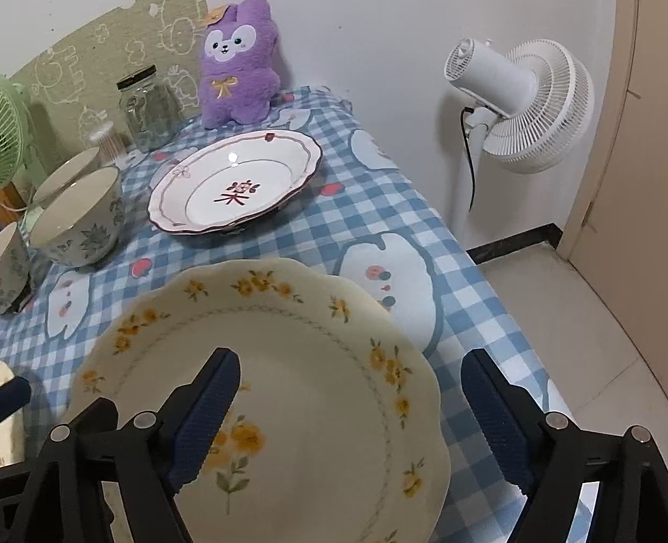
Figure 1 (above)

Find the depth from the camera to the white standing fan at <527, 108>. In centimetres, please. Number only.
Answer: 45.3
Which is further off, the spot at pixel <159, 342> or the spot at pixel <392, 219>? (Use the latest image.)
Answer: spot at pixel <392, 219>
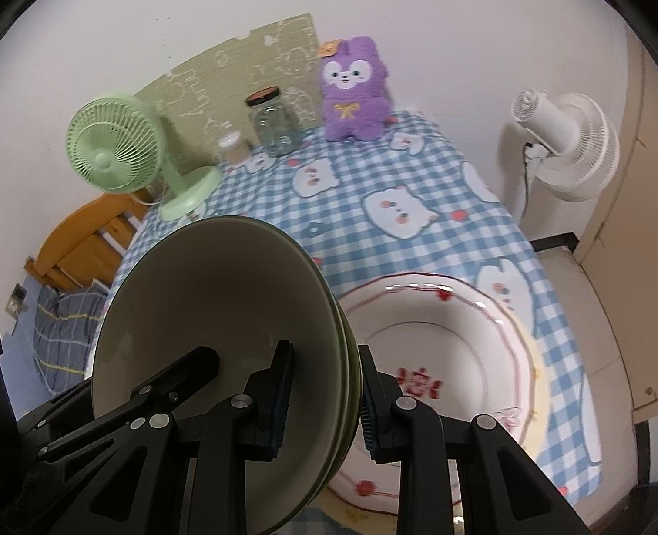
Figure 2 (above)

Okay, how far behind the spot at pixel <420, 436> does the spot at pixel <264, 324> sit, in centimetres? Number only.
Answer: 7.1
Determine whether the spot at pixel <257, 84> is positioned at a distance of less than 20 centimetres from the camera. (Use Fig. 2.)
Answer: no
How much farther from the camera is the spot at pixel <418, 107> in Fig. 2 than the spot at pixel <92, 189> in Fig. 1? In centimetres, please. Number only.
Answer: 24.1
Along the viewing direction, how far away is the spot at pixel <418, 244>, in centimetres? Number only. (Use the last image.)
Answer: 29.7
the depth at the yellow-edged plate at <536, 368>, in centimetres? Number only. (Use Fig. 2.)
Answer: 14.2
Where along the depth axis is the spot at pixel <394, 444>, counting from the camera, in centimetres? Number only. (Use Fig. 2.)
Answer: 6.1
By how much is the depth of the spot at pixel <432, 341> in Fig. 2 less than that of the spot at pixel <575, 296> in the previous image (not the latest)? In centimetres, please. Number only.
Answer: 77.5
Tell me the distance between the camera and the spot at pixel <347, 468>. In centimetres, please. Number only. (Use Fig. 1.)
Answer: 13.3
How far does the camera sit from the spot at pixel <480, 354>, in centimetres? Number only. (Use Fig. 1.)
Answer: 10.2
